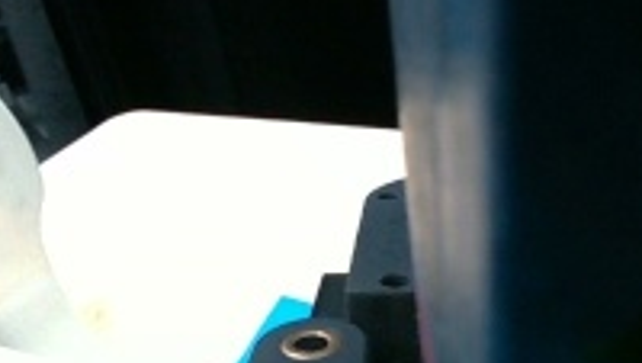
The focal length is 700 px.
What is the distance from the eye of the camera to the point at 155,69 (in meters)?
1.495

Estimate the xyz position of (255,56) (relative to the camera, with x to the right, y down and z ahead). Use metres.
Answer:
(-0.111, -0.224, 1.337)

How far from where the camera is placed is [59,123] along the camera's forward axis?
5.061 ft

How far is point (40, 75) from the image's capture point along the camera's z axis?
58.82 inches

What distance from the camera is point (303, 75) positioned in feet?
4.247

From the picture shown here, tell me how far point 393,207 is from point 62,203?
457 mm

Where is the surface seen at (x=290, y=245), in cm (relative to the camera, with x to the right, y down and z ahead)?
(-1.7, 3.9, 42.7)

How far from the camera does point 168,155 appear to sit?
565 mm

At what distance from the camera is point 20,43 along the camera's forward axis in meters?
1.476

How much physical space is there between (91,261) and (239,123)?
0.613 ft

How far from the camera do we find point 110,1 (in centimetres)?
146.0

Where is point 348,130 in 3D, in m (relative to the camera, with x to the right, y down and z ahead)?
(0.023, -0.039, 0.549)

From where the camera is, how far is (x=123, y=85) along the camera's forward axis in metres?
1.519

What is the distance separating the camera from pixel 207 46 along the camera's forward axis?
139.2cm

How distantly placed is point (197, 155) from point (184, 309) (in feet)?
0.614
